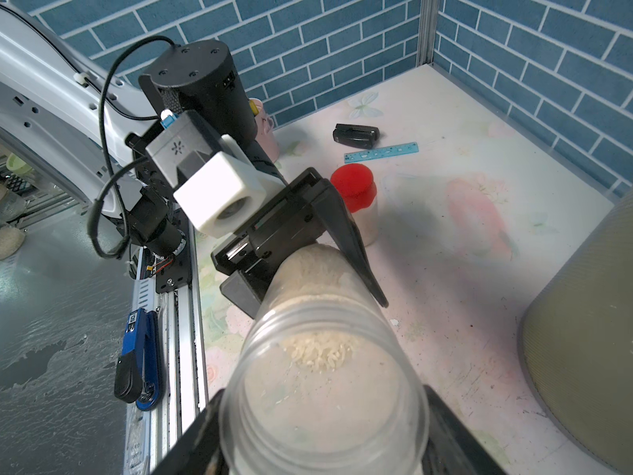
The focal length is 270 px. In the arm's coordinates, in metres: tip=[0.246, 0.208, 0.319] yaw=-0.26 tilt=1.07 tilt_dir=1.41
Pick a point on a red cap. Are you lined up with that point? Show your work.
Red cap: pixel (351, 180)
Going straight down, the gripper lands at: (358, 429)
Gap right in the picture ≈ 0.019 m, after correcting for the viewing angle (in raw pixels, the point is left of the landing spot)
Gap up in the picture ≈ 0.289 m
Picture right, in the arm's axes = (cos(yaw), sin(yaw)) = (cos(-0.26), sin(-0.26)) = (0.966, -0.257)
Picture up, in the arm's axes = (-sin(yaw), cos(yaw)) = (0.257, 0.966)
Move = gap right × picture right + gap up × picture up = 0.019 × (0.966, -0.257) + 0.289 × (0.257, 0.966) = (0.093, 0.274) m
Goal = tip + move = (0.246, 0.208) + (0.093, 0.274) = (0.339, 0.482) m
Length of the move = √(0.093² + 0.274²) = 0.289 m
Lined up (within 0.02 m)? 0.289 ≥ 0.02, so no
